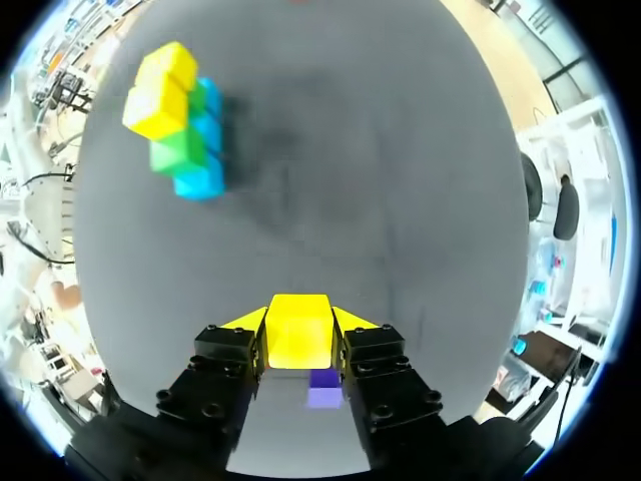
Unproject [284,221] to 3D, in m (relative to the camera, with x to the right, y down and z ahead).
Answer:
(-0.016, -0.008, 0.171)

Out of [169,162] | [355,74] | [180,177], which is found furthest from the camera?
[355,74]

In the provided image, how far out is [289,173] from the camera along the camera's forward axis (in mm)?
169

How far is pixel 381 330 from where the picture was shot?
0.238ft

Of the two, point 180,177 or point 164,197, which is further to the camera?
point 164,197

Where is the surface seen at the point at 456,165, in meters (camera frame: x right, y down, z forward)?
(0.147, -0.065, 0.160)

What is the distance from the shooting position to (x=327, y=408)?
178 mm

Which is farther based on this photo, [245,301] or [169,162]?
[245,301]

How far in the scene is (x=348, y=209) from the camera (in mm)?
168

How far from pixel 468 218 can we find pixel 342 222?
0.130m

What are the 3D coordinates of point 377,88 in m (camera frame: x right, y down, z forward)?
(0.069, -0.138, 0.161)

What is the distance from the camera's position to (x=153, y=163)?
0.113 meters

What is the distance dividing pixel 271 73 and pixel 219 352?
225 mm

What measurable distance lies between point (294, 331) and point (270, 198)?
0.371ft

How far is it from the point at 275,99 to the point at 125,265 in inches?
9.72

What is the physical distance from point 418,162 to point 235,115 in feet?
0.564

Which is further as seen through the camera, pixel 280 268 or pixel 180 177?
pixel 280 268

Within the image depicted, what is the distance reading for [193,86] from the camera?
112 mm

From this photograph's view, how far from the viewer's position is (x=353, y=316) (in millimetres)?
90

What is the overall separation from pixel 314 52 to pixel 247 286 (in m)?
0.242

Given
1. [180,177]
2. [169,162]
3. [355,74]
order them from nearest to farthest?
[169,162] < [180,177] < [355,74]

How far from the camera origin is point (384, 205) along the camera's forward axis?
0.166m

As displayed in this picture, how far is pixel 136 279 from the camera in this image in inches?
7.16
